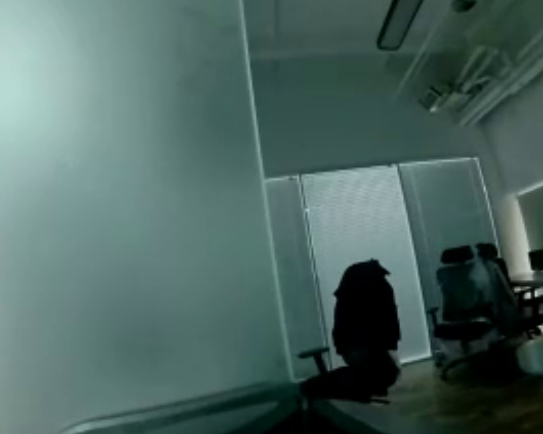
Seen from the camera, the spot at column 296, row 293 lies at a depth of 3.06 m.
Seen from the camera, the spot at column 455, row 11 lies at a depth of 1.63 m.
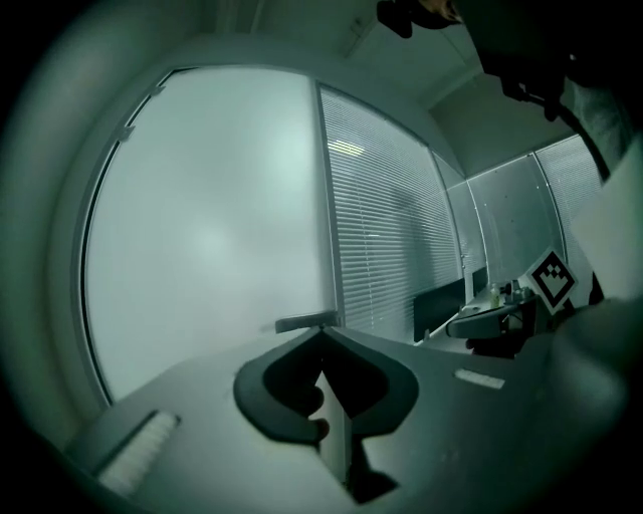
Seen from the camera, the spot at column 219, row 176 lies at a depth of 0.41 m.
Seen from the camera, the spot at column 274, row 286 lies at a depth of 0.44 m.
